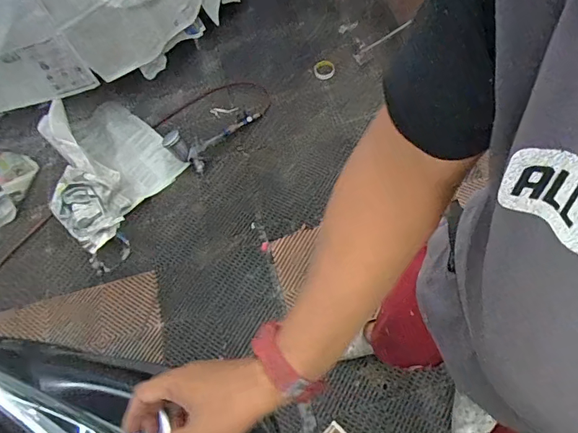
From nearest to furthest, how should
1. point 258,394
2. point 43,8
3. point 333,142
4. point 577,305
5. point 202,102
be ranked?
point 577,305 < point 258,394 < point 43,8 < point 333,142 < point 202,102

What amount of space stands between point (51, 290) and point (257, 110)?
1.020 meters

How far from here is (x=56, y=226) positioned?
1578 mm

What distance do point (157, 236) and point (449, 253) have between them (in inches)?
49.04

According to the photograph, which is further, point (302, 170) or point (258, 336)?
point (302, 170)

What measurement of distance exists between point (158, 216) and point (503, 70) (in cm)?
148.3

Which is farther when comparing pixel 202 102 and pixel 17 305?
pixel 202 102

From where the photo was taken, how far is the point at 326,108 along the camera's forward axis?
68.60 inches

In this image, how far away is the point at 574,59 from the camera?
0.193 m

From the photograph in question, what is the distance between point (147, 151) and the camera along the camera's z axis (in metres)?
1.706

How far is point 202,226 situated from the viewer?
1586mm

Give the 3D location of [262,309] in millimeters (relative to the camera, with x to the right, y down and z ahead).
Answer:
(-89, 311, 1444)

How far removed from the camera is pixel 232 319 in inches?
56.70

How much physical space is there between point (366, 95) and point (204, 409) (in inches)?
61.61

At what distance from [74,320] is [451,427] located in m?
1.230

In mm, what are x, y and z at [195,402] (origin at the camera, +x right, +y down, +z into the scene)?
(-84, 168, 389)

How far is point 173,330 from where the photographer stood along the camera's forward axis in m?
1.445

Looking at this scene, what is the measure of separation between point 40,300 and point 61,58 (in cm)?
84.5

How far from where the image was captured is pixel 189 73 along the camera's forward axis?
1806 millimetres

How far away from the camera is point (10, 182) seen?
1.677 m

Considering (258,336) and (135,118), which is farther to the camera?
(135,118)

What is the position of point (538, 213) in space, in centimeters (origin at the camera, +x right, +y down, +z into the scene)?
(15.3, -0.2, 26.5)

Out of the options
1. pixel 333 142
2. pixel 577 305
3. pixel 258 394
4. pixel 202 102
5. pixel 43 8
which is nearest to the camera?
pixel 577 305
